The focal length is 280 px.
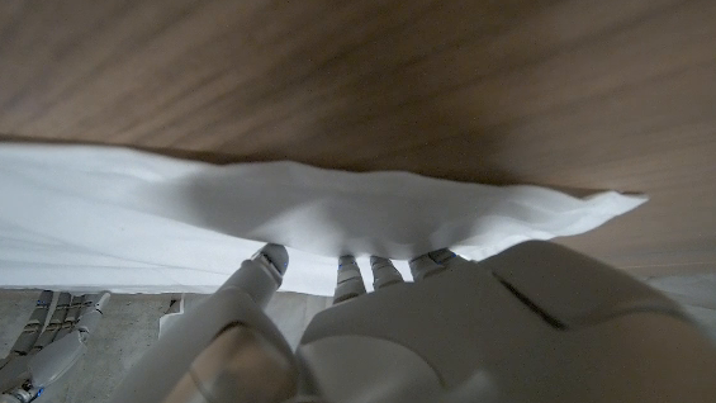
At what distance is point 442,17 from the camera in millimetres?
45

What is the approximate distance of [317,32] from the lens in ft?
0.151

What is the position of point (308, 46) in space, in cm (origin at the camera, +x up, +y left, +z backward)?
(2.4, 0.9, -4.8)

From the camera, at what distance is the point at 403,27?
0.046 meters

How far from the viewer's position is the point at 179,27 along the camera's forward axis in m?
0.044

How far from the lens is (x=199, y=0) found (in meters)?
0.041

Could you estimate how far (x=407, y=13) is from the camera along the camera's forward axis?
0.044 metres

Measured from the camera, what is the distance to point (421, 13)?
44mm

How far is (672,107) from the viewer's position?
6.7 cm

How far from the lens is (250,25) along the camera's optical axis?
1.75 inches
